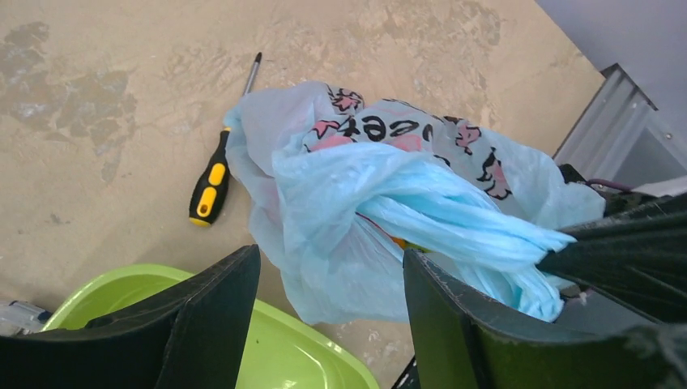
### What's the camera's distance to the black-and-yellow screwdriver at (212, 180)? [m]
0.342 m

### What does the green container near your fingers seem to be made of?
Smooth plastic.

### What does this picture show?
It shows a light blue plastic bag being held by a black gripper above a worn beige surface, with a screwdriver and a green container nearby.

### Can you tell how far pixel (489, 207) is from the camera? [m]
0.162 m

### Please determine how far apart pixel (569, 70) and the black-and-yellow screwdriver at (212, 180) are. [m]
0.520 m

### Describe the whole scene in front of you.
A light blue, semi-transparent bag with dark printing lies on a worn beige surface, and another black gripper on the right is holding part of it. A black-and-yellow screwdriver lies to the left of the bag. A bright green container is at the bottom, partly hidden by my own dark gripper fingers.

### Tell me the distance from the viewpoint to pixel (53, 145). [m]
0.329 m

